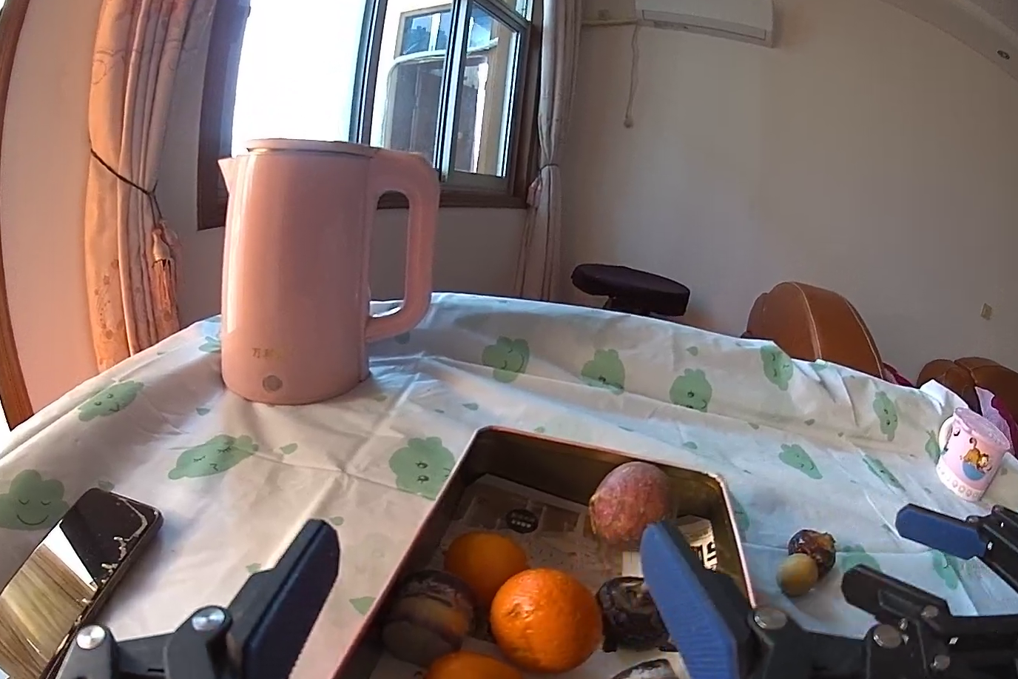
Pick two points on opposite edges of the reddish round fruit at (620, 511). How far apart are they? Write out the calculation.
Physical size ≈ 4.9 cm
Endpoints: (596, 535), (663, 471)
Size in pixels = √((663 - 596)² + (535 - 471)²) = 93 px
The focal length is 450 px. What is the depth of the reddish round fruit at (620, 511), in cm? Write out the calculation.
Distance from the camera = focal length × physical size / size in pixels = 450 × 4.9 / 93 = 23.7 cm
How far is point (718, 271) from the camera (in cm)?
220.3
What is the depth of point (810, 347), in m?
1.152
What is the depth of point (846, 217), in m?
1.708
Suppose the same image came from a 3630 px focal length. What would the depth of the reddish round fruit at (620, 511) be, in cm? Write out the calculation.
Distance from the camera = focal length × physical size / size in pixels = 3630 × 4.9 / 93 = 191.3 cm
